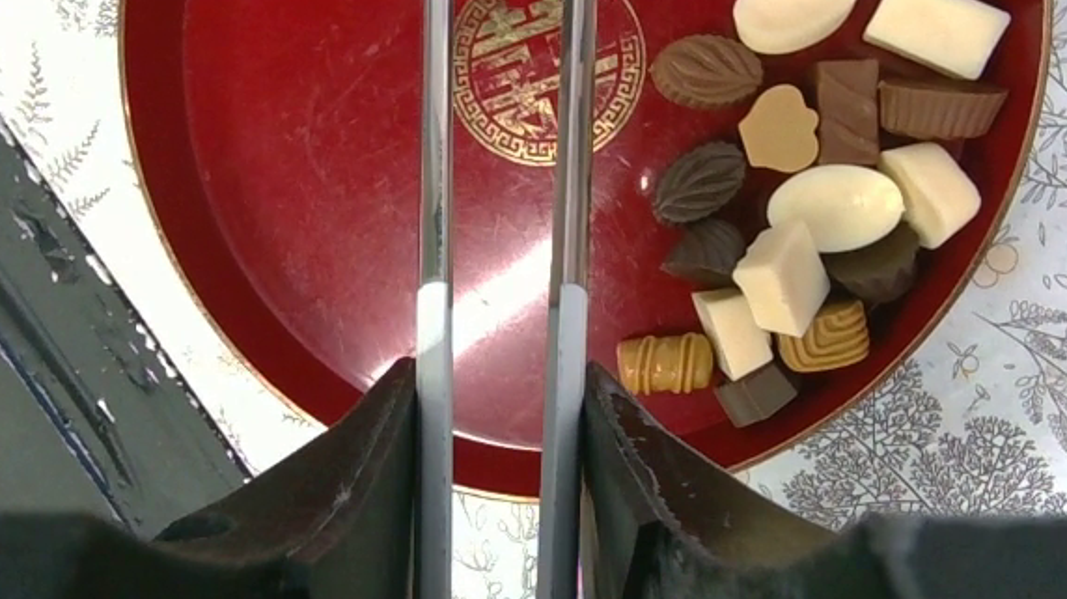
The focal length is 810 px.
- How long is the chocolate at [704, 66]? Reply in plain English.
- 34 mm end to end.
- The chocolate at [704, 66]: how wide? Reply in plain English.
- Approximately 22 mm.
